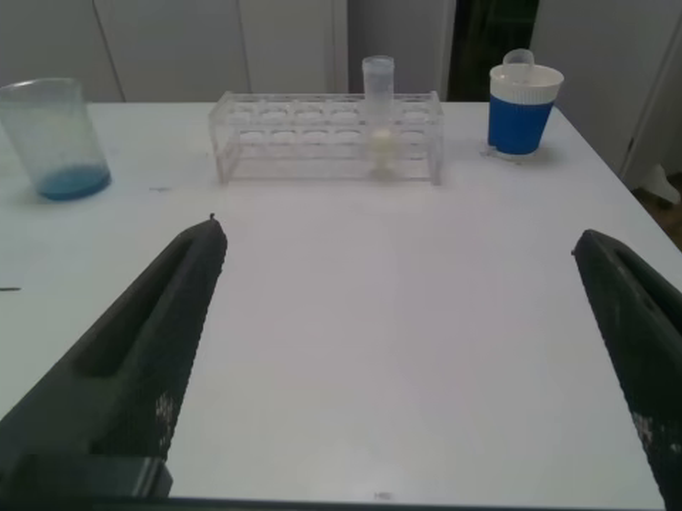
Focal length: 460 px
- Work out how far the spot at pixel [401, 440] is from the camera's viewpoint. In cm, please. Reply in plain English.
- The image puts the spot at pixel [401, 440] at a depth of 26.6 cm.
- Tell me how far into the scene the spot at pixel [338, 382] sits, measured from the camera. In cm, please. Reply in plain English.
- The range from the camera to the spot at pixel [338, 382] is 29.9 cm.
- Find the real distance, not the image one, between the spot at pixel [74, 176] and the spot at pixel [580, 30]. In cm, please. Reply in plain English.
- Taking depth into account, the spot at pixel [74, 176] and the spot at pixel [580, 30] are 147.7 cm apart.
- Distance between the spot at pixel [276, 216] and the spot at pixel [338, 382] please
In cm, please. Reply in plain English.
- The vector from the spot at pixel [276, 216] to the spot at pixel [338, 382] has a length of 20.3 cm.
